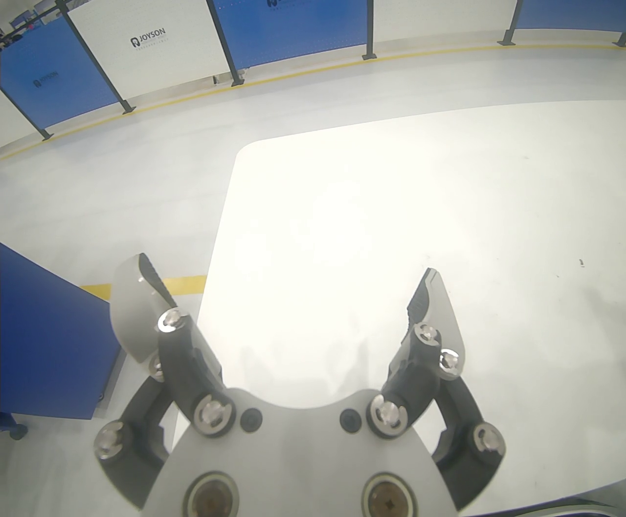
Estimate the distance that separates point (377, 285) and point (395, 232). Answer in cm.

9.0cm.

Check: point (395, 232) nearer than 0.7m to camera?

Yes.

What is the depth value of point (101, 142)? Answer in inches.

99.7in.

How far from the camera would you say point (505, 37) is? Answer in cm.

214.5cm.

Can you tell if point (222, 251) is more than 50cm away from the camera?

No.

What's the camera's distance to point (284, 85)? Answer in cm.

246.6cm.

